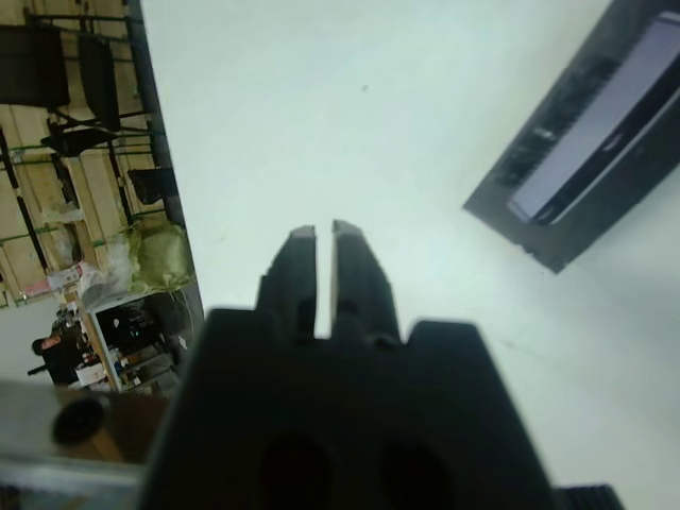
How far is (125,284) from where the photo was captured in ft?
7.067

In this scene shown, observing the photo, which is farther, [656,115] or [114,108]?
[114,108]

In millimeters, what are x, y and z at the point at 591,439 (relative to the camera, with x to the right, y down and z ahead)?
(164, 112, 187)

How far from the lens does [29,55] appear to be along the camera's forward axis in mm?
1686

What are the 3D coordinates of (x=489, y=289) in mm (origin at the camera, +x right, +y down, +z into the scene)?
(107, 21, 202)

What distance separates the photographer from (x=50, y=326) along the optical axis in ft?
10.531

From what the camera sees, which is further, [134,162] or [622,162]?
[134,162]

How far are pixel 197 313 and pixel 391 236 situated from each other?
288.8 centimetres

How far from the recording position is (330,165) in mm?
260

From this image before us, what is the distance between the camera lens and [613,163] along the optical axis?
11.8 centimetres

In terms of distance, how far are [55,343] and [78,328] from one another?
257mm

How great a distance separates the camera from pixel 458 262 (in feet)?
0.691

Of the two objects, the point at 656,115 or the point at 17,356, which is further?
the point at 17,356

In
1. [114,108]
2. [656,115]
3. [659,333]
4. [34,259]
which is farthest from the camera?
[34,259]

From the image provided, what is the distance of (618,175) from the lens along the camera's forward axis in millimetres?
118

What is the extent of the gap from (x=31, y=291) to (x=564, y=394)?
3036mm

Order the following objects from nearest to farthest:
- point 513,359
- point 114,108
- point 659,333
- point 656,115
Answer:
point 656,115 → point 659,333 → point 513,359 → point 114,108

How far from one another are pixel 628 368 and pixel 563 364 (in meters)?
0.030

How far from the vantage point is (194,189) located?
1.465 feet

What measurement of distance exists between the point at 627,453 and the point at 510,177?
0.590 feet

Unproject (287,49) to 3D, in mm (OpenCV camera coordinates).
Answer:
(-30, -169, 255)

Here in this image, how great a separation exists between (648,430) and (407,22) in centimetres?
27.1

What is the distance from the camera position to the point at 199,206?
45.1 centimetres
